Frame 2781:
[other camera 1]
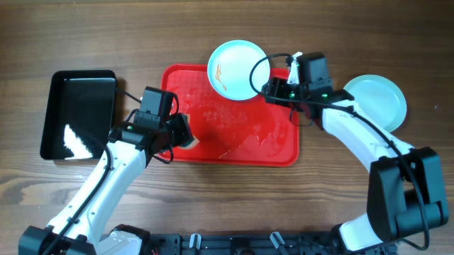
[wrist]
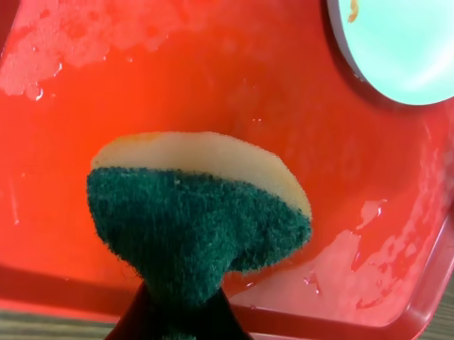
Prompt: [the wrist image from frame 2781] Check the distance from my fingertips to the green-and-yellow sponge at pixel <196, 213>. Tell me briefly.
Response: It's 3.7 cm.

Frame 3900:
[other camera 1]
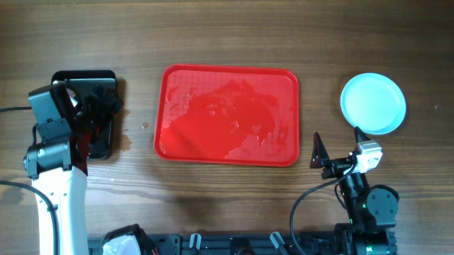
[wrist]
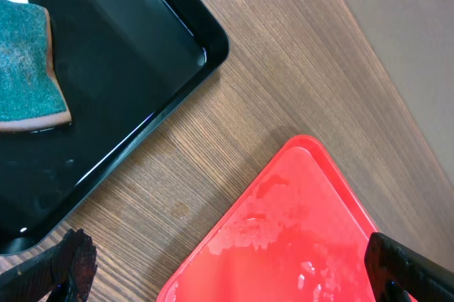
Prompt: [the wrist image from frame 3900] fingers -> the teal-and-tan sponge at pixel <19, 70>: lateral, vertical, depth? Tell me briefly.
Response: I'd say 15.5 cm to the left, 3.8 cm up and 13.5 cm forward.

